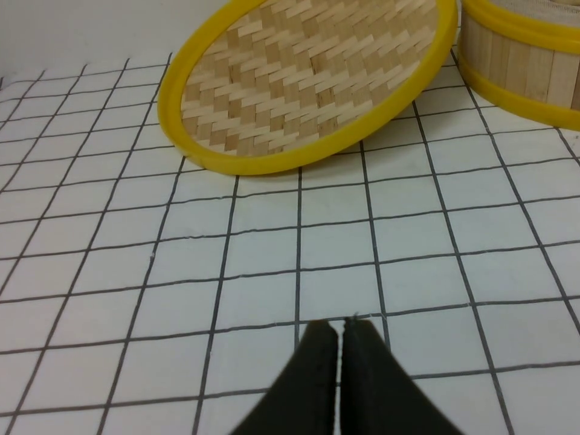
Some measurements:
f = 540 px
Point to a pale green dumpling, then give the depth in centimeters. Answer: Not in this picture
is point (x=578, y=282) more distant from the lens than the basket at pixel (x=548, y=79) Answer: No
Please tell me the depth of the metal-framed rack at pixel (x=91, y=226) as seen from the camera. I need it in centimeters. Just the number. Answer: No metal-framed rack visible
